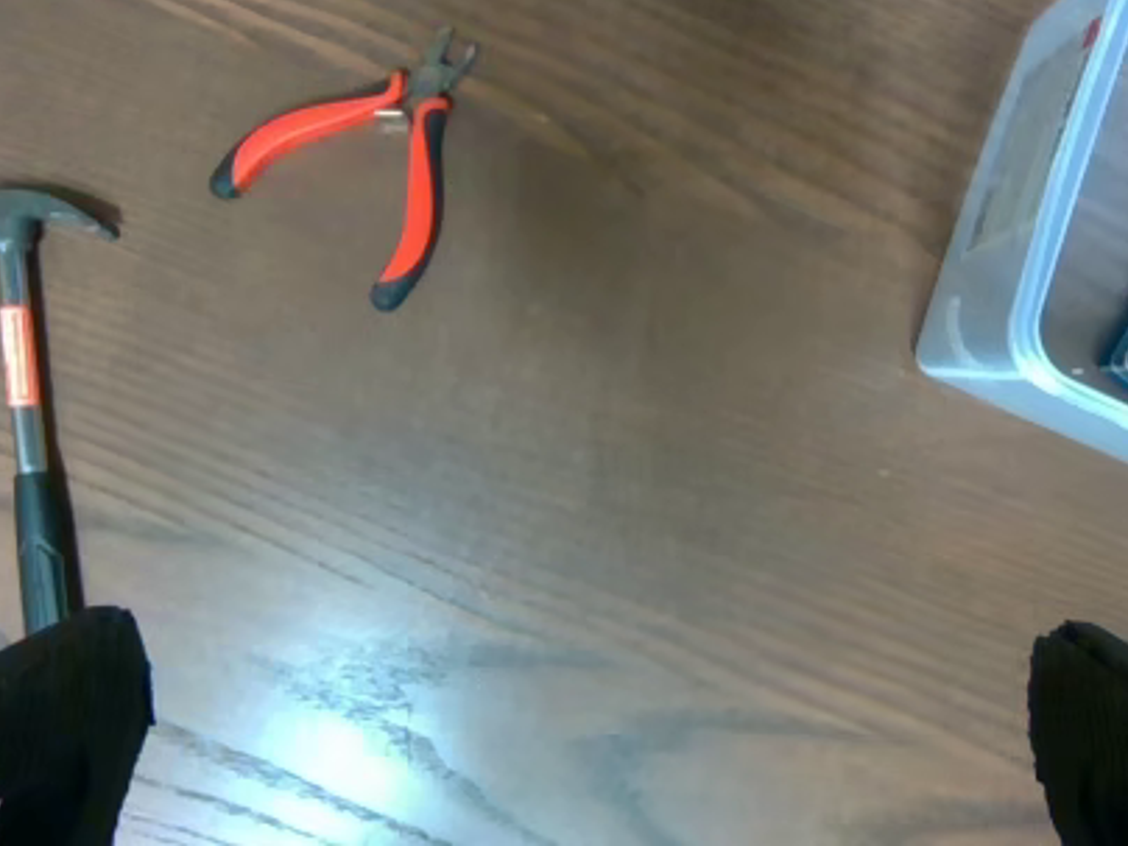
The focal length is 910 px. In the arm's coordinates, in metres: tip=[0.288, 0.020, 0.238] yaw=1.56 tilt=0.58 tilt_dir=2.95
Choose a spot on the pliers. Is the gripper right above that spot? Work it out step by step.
Pliers: pixel (409, 96)
Spot straight below the gripper: (509, 511)
Offset right in the image ≈ -0.042 m
Offset up in the image ≈ 0.158 m
Image right, in the arm's axes = (cos(yaw), sin(yaw)) = (cos(1.56), sin(1.56)) = (0.011, 1.000)
Image up, in the arm's axes = (-sin(yaw), cos(yaw)) = (-1.000, 0.011)
Move = offset right × image right + offset up × image up = -0.042 × (0.011, 1.000) + 0.158 × (-1.000, 0.011) = (-0.158, -0.040) m
Goal = tip + move = (0.288, 0.020) + (-0.158, -0.040) = (0.130, -0.020) m
Distance to move = √((-0.158)² + (-0.040)²) = 0.163 m
Lined up (within 0.02 m)? 0.163 ≥ 0.02, so no
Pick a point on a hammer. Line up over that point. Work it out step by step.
Hammer: pixel (1, 219)
Spot straight below the gripper: (509, 511)
Offset right in the image ≈ -0.184 m
Offset up in the image ≈ 0.103 m
Image right, in the arm's axes = (cos(yaw), sin(yaw)) = (cos(1.56), sin(1.56)) = (0.011, 1.000)
Image up, in the arm's axes = (-sin(yaw), cos(yaw)) = (-1.000, 0.011)
Move = offset right × image right + offset up × image up = -0.184 × (0.011, 1.000) + 0.103 × (-1.000, 0.011) = (-0.105, -0.183) m
Goal = tip + move = (0.288, 0.020) + (-0.105, -0.183) = (0.183, -0.163) m
Distance to move = √((-0.105)² + (-0.183)²) = 0.211 m
Lined up already (within 0.02 m)? 0.211 ≥ 0.02, so no
